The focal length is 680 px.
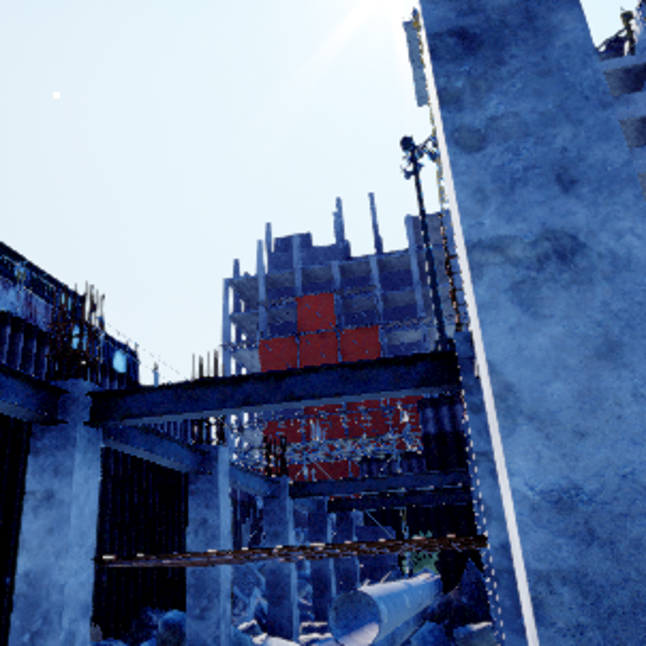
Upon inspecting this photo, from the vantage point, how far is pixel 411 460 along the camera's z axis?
3629cm

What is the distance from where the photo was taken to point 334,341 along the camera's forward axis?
66.4 m

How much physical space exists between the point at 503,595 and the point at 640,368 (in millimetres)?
5075

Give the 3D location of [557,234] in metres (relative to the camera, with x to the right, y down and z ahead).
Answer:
(0.79, -0.32, 2.38)

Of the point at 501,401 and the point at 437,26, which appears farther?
the point at 437,26

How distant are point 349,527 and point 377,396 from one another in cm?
2000

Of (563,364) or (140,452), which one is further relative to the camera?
(140,452)

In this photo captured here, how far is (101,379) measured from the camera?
18410 mm

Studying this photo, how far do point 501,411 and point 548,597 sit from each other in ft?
1.71

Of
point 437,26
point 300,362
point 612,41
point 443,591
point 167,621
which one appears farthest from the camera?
point 300,362

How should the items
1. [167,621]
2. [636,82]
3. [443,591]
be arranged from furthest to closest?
1. [636,82]
2. [443,591]
3. [167,621]

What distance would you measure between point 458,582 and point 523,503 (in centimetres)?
2237

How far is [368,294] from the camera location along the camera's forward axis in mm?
69663

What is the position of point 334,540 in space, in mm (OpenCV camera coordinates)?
(404, 9632, 32644)

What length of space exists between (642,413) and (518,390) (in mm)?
352

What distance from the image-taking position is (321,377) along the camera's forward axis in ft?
26.0

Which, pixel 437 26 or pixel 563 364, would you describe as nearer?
pixel 563 364

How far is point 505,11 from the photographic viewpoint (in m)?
2.70

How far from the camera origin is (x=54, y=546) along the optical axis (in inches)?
301

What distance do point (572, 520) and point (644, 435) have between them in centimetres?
33

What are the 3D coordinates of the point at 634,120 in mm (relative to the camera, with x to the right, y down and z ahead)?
(20184, -13426, 44915)

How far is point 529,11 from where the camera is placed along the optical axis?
8.80 feet

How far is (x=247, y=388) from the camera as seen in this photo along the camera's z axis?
8.05 meters
